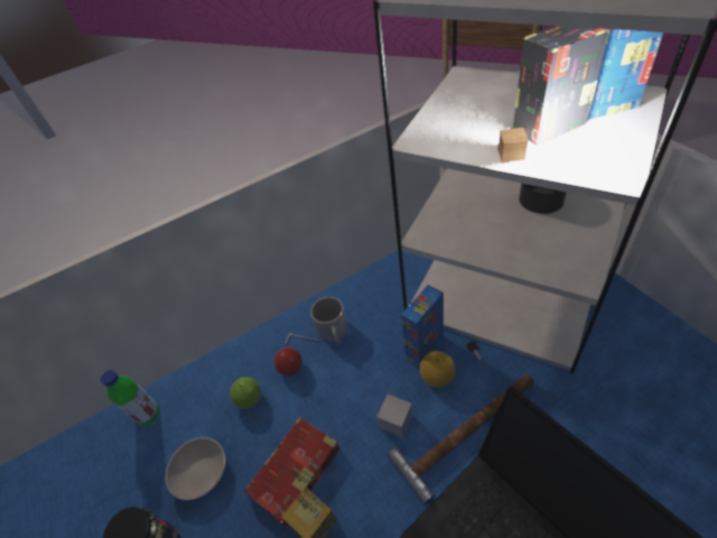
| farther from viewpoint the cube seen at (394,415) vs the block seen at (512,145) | the cube |
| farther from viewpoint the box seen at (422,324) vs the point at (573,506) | the box seen at (422,324) |
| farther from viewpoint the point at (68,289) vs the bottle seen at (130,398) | the point at (68,289) |
